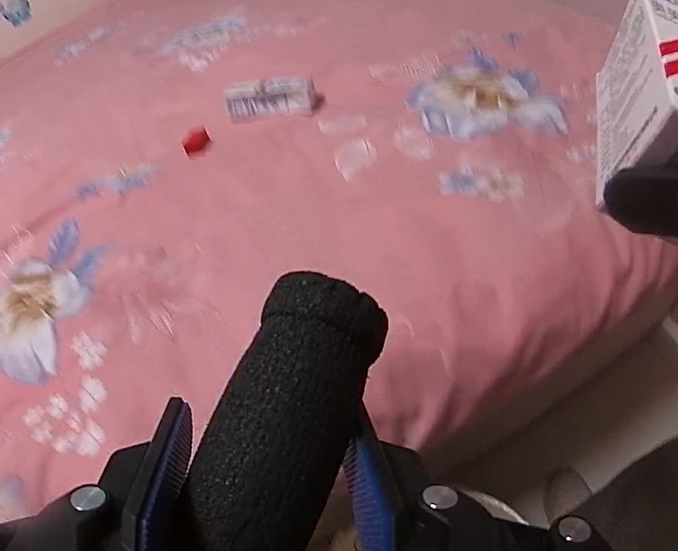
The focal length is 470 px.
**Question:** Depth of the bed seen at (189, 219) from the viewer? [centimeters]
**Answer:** 47.0 centimeters.

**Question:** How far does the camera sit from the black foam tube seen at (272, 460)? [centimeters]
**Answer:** 8.9 centimeters.

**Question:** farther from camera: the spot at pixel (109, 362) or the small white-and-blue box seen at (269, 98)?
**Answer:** The small white-and-blue box seen at (269, 98).

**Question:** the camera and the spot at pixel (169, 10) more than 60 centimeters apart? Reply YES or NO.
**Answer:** YES.

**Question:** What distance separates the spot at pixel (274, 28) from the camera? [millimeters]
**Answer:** 854 millimeters.

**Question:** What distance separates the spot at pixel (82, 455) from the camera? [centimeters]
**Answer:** 29.1 centimeters.

